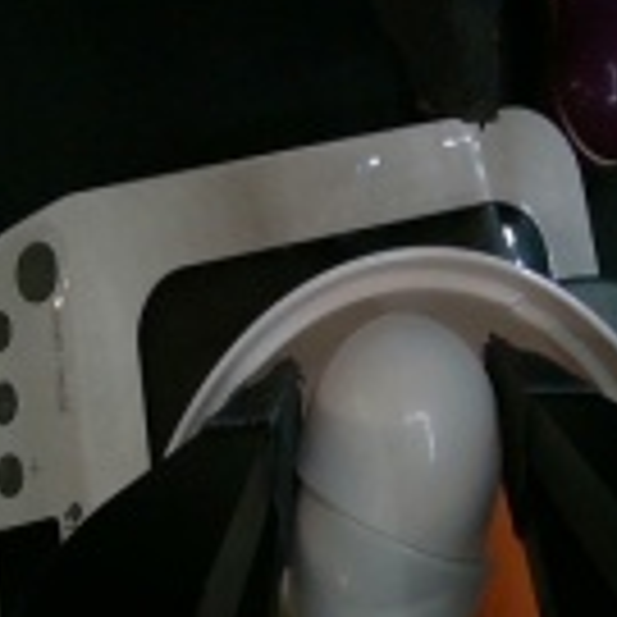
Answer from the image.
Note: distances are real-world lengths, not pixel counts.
The estimated distance from the spot at (121,262) to the spot at (38,527) is two inches.
As for the spot at (258,20) and the spot at (38,527), the farther away is the spot at (258,20).
Along the camera's viewing axis, the spot at (185,230) is eight inches out.
The range from the camera to the spot at (121,262) is eight inches.
A straight line from the spot at (185,230) to the spot at (527,239) would be four inches long.
The picture puts the spot at (249,450) at a depth of four inches.
